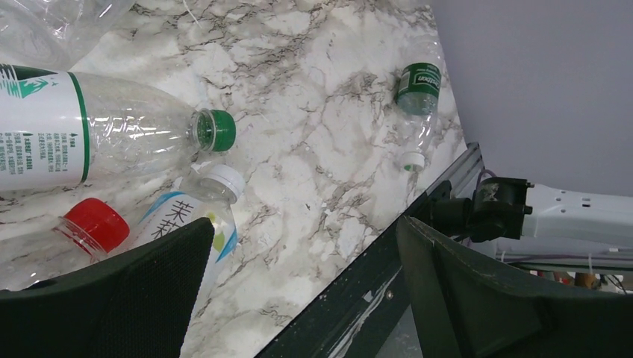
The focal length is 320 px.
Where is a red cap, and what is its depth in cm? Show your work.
Location: (91, 214)
Edge pixels: (78, 204), (122, 241)
Size in the image = √((122 - 78)² + (241 - 204)²) = 57 px
True size ≈ 3.1 cm
Distance from the camera = focal length × true size / size in the image = 320 × 3.1 / 57 = 17.4 cm
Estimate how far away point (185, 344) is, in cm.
24.7
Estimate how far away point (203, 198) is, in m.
0.218
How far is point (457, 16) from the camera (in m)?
0.683
